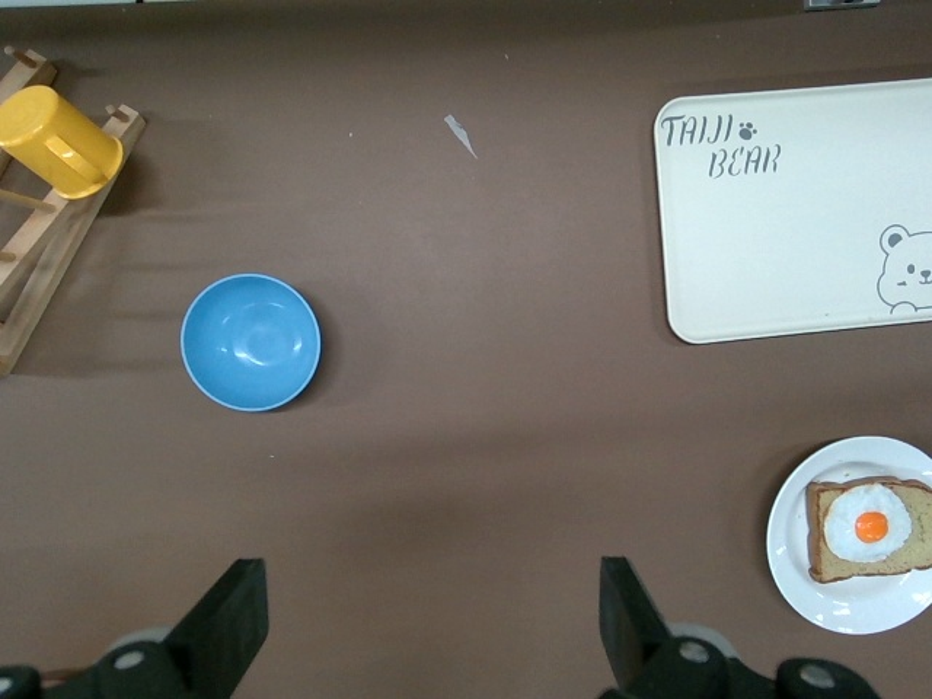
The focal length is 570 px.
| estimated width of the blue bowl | 0.13 m |
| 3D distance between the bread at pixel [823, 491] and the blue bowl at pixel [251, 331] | 0.63 m |
